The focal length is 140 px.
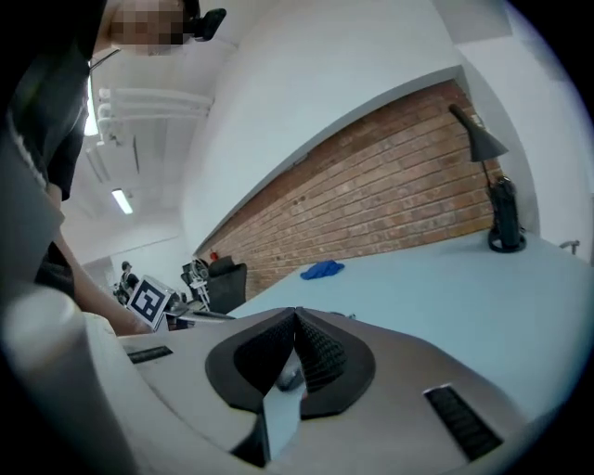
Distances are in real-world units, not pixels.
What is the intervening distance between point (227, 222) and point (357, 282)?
5.519 ft

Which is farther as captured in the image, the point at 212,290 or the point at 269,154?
the point at 212,290

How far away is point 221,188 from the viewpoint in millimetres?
1321

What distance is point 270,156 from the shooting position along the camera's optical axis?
810 mm

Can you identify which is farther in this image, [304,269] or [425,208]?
[304,269]

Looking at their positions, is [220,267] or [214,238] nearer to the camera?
[220,267]

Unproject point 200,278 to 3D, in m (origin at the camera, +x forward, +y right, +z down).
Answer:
(2.000, -1.605, 0.701)

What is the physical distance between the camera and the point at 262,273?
146.8 centimetres

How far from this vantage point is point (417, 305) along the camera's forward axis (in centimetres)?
25.4

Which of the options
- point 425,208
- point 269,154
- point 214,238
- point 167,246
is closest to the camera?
point 425,208

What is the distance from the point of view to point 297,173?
87.6cm

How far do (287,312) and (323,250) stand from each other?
0.82 m

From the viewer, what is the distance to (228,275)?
132.7 centimetres

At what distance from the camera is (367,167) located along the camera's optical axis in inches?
24.23

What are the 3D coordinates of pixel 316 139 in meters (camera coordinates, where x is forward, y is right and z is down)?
(0.637, 0.097, -0.499)

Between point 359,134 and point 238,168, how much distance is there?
93.8 centimetres

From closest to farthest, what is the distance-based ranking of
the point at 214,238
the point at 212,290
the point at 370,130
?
1. the point at 370,130
2. the point at 212,290
3. the point at 214,238

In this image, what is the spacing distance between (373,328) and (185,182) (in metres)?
3.45

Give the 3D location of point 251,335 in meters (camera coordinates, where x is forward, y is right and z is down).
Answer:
(0.066, -0.025, 0.055)

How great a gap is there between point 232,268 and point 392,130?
64.86 inches

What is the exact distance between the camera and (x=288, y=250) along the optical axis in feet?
3.67

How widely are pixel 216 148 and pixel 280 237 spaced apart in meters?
1.19

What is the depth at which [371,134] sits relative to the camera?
0.55 m
